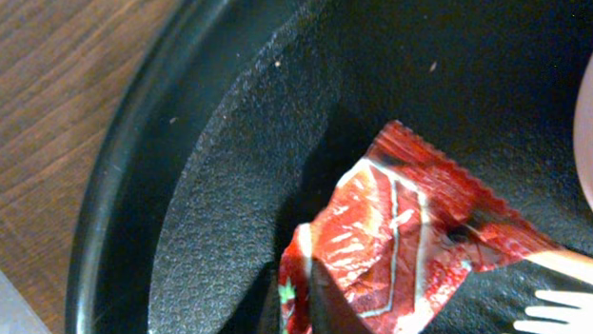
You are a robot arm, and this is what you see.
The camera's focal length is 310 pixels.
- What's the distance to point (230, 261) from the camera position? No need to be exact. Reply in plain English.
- Estimated at 4 inches.
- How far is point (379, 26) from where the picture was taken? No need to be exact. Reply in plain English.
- The camera is 3 inches from point (379, 26).
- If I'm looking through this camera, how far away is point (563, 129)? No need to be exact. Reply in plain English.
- 3 inches.
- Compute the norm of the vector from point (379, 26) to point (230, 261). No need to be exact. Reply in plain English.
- approx 3 inches
